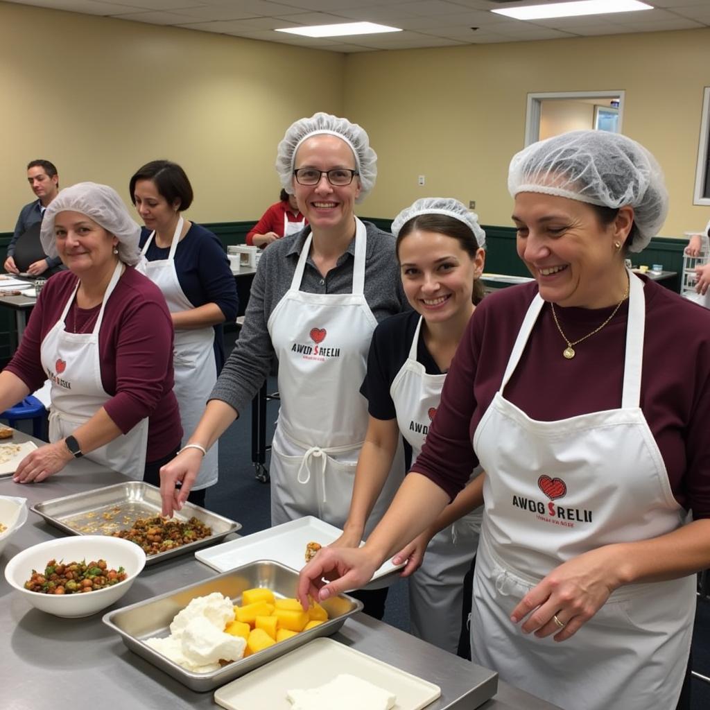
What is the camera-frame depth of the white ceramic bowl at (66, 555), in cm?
151.8
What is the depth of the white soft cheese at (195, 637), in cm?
124.4
